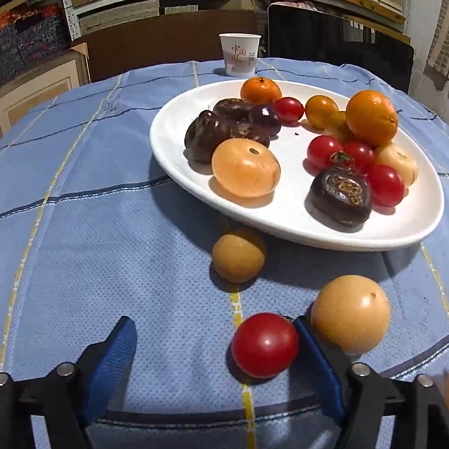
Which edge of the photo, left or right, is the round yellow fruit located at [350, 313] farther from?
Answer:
left
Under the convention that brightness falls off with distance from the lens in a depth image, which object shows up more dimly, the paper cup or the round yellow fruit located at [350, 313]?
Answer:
the paper cup
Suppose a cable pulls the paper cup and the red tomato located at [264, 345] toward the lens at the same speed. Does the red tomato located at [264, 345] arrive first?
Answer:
yes
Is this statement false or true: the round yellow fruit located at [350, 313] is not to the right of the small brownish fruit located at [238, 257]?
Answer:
false
